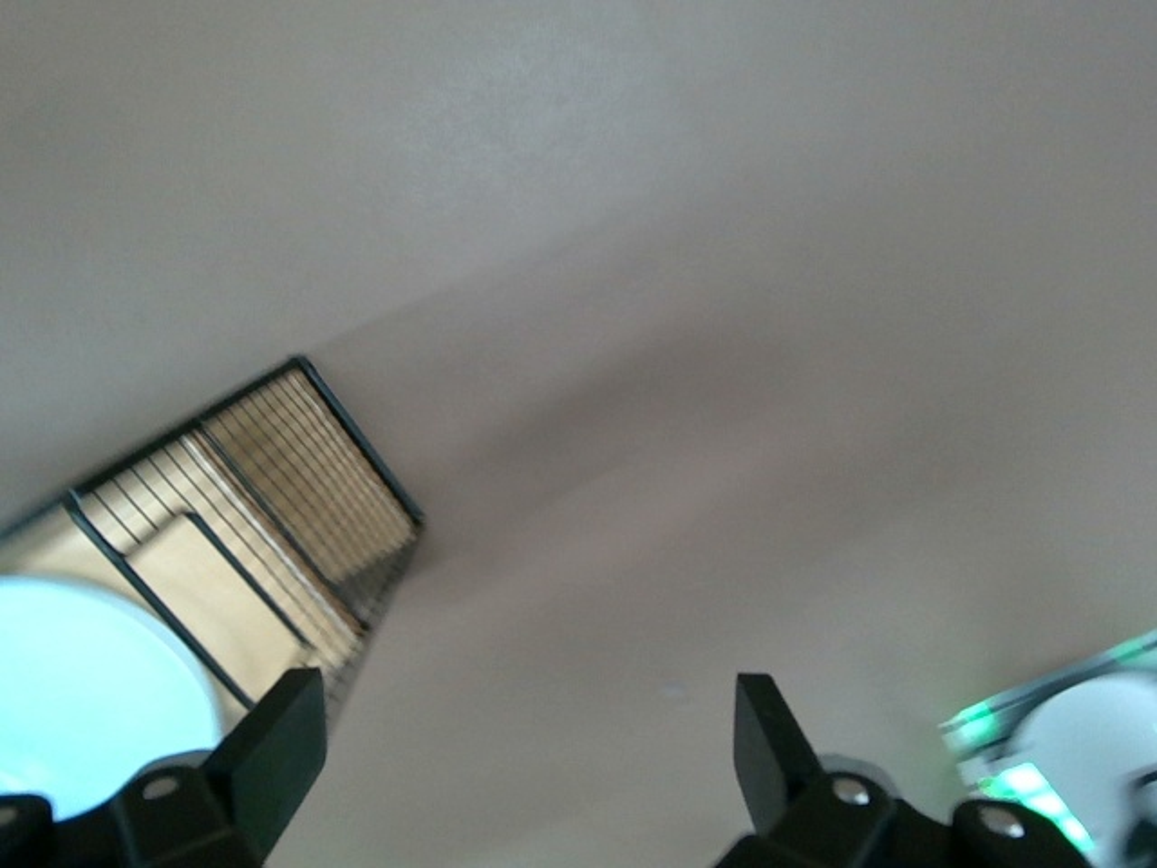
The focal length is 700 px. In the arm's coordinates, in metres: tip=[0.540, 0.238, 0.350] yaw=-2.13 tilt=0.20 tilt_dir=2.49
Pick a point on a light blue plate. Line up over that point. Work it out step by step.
Light blue plate: at (105, 695)
Going straight down, the gripper lands at: (571, 362)
Offset right in the image ≈ -0.266 m
Offset up in the image ≈ -0.154 m
Image right, in the arm's axes = (cos(yaw), sin(yaw)) = (cos(-2.13), sin(-2.13)) = (-0.531, -0.848)
Image up, in the arm's axes = (-sin(yaw), cos(yaw)) = (0.848, -0.531)
Move = offset right × image right + offset up × image up = -0.266 × (-0.531, -0.848) + (-0.154) × (0.848, -0.531) = (0.011, 0.307) m
Target = tip + move = (0.540, 0.238) + (0.011, 0.307) = (0.551, 0.545) m
Length of the move = √(0.011² + 0.307²) = 0.307 m
Lined up already (within 0.02 m)? 0.307 ≥ 0.02, so no
